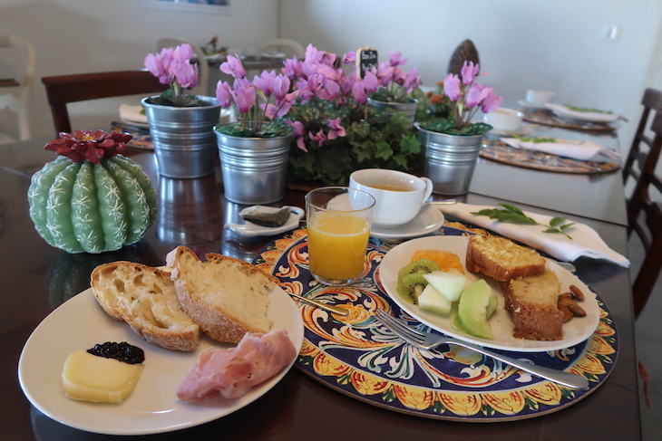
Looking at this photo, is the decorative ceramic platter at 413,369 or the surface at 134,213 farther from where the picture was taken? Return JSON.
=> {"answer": "surface at 134,213"}
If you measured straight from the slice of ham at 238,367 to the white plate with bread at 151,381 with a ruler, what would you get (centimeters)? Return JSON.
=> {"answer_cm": 7.8}
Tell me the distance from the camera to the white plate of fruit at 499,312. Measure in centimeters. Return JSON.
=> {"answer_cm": 56.6}
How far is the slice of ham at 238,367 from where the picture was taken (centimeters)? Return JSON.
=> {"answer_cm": 41.7}
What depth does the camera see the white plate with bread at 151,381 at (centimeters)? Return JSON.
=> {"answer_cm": 43.7}
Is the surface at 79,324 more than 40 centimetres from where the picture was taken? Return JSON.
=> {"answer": true}
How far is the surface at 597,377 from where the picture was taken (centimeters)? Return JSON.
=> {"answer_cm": 48.5}
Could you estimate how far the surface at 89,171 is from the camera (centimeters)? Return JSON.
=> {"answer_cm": 62.0}
